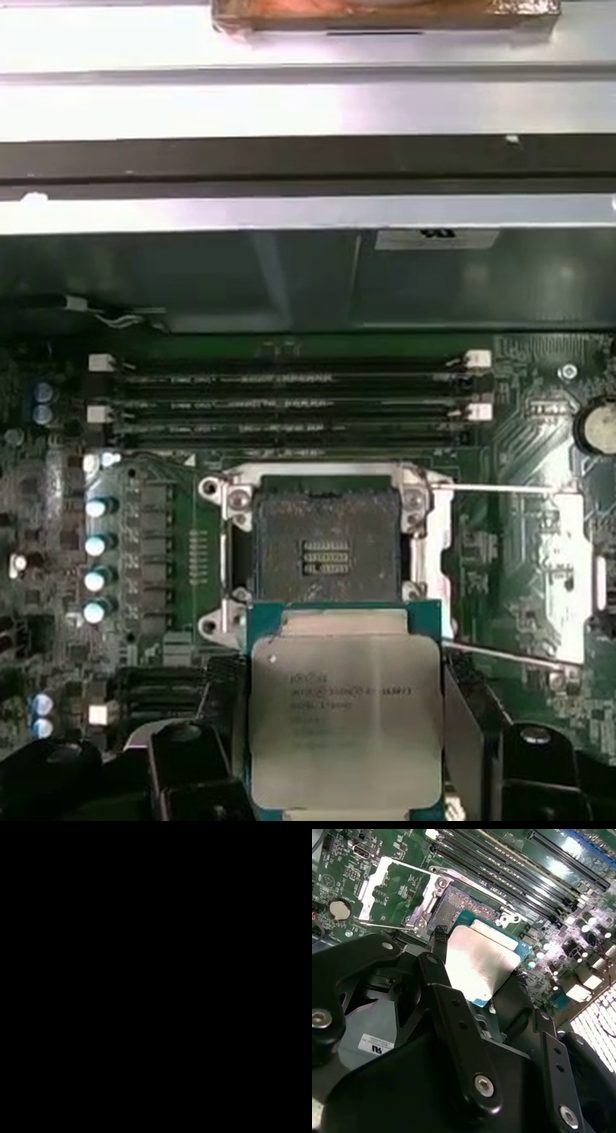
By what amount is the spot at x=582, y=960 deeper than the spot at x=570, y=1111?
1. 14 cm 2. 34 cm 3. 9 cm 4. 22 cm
4
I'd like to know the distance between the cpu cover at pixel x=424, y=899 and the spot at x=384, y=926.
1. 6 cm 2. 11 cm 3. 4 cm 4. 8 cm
1
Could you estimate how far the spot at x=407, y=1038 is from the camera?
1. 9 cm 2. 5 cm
1
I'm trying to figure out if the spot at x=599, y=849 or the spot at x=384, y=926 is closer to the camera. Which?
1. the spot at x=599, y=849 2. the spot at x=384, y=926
1
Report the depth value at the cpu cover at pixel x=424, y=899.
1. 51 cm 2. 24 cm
2
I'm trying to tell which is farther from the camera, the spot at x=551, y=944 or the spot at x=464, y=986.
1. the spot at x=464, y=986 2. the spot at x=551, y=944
2
